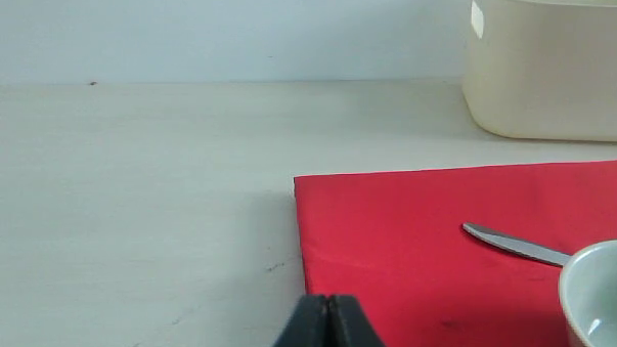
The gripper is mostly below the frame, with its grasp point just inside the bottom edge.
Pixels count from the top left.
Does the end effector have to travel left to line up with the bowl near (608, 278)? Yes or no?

No

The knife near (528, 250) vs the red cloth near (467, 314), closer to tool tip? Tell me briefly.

I'd say the red cloth.

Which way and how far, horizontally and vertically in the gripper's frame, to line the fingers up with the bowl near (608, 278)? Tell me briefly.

Go 0.167 metres right and 0.080 metres down.

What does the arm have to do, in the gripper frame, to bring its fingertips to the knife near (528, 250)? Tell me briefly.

You'd move 0.143 metres right, 0.090 metres down and 0.224 metres forward.

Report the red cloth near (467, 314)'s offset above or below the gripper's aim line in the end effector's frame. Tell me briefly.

Move 0.110 metres down.

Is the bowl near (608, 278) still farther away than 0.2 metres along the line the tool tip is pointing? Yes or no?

No

